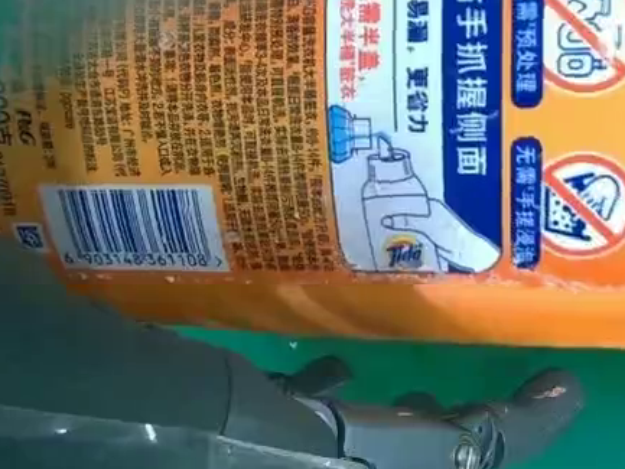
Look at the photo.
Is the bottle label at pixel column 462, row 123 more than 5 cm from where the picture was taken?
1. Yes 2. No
1
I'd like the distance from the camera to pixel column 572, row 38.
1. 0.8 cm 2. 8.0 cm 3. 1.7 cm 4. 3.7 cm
2
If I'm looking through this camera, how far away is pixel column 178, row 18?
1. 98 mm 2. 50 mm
1
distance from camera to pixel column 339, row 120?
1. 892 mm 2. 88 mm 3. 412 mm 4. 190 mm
2
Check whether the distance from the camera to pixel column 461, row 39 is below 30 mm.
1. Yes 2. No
2
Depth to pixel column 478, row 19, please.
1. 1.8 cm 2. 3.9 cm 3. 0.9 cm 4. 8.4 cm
4
